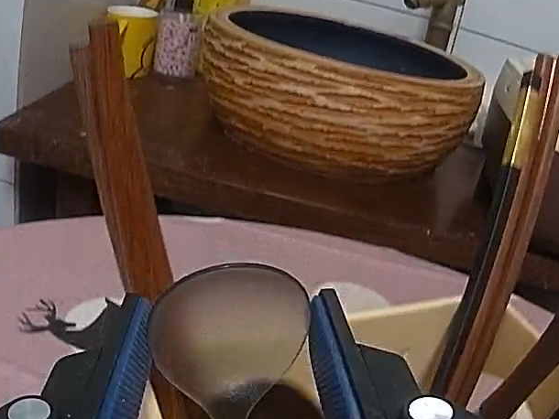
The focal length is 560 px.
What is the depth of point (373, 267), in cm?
49.3
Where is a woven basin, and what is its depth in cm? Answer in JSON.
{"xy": [329, 97], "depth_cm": 57.9}
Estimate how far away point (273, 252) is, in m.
0.486
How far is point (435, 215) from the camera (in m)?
0.614
